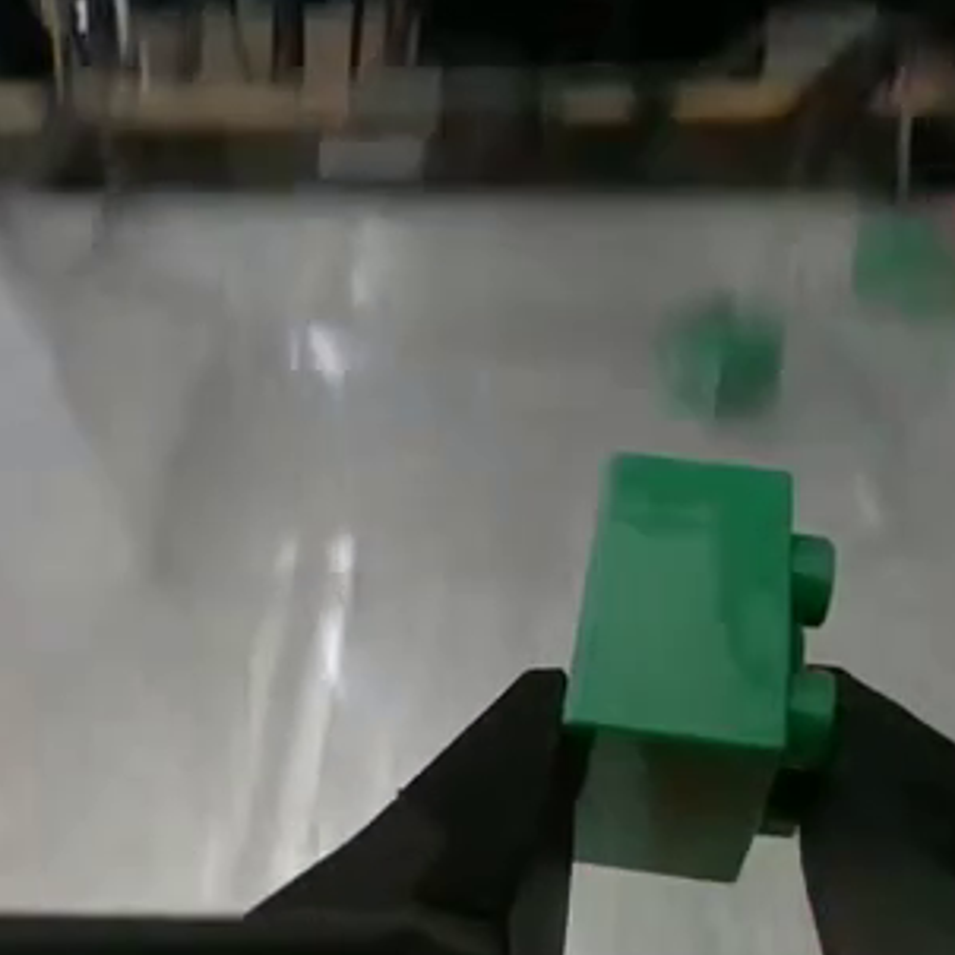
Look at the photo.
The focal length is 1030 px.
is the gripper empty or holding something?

holding something

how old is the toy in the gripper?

i can't tell its age from a photo.

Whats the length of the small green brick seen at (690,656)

4.1 centimetres

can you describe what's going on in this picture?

a black gripper is holding a green toy brick over a shiny, pale grey surface. a couple of blurry green shapes are further back on the right, and the background beyond the surface is dark and cluttered.

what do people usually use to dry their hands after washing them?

a towel

